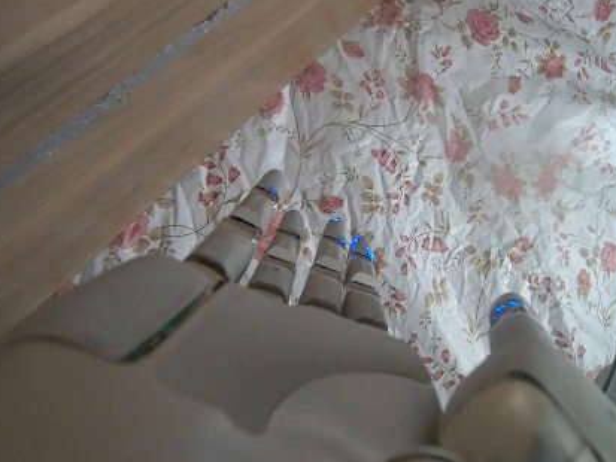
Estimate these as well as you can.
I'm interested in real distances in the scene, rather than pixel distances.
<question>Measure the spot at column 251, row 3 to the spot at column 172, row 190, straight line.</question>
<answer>about 29.8 cm</answer>
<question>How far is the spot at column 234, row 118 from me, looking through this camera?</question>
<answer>about 51.6 cm</answer>
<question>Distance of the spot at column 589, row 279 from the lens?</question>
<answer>about 63.4 cm</answer>
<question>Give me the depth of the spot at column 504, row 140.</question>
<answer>about 60.5 cm</answer>
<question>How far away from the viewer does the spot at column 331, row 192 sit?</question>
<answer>about 57.8 cm</answer>
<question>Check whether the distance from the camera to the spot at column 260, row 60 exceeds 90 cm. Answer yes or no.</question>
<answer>no</answer>
